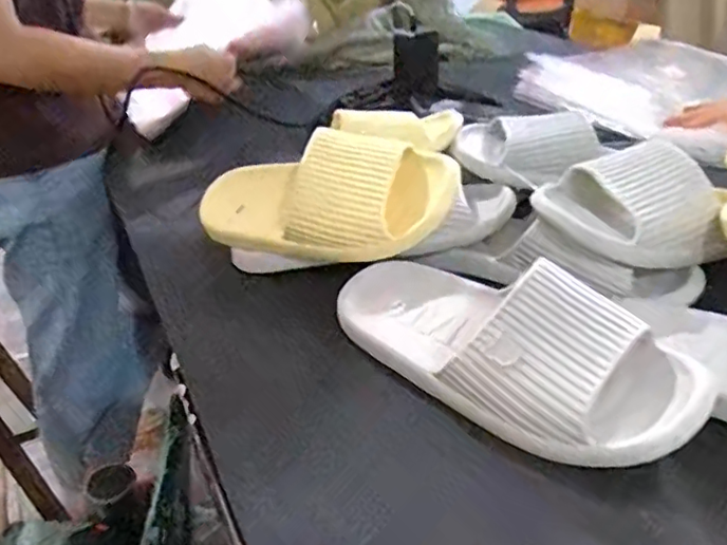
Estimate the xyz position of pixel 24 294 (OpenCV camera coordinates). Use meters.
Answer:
(-0.541, 0.035, 1.042)

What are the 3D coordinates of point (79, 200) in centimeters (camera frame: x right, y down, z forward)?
(-41.5, -10.6, 95.5)

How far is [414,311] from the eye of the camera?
0.523 meters

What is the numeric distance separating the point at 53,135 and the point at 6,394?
77.9cm

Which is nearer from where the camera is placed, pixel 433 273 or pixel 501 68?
pixel 433 273

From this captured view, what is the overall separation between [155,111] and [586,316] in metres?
0.739

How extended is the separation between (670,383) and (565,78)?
2.655 feet

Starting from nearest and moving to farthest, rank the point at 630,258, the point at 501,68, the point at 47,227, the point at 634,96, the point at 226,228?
the point at 630,258 → the point at 226,228 → the point at 47,227 → the point at 634,96 → the point at 501,68

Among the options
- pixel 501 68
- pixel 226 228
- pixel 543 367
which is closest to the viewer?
pixel 543 367

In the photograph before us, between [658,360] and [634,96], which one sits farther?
[634,96]

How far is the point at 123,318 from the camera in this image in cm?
120.2

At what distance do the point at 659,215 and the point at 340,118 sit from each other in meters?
0.332

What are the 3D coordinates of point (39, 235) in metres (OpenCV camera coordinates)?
(-0.479, -0.055, 0.964)

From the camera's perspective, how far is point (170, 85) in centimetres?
93.4

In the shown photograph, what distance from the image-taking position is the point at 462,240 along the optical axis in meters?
0.614

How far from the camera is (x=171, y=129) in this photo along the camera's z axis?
3.305 feet

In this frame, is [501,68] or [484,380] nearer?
[484,380]

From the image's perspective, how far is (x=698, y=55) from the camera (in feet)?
3.635

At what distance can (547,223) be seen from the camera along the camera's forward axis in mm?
545

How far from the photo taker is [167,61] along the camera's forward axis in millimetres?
915

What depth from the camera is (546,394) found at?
40.9cm

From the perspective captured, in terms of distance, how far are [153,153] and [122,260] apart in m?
0.241

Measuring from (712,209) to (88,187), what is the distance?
804 mm
